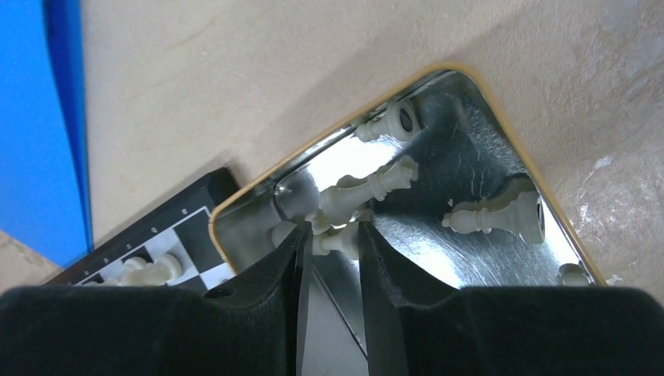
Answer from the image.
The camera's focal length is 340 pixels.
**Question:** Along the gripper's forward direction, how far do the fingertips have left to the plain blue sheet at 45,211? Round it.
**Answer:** 8cm

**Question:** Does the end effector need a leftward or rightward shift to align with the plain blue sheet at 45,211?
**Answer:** left

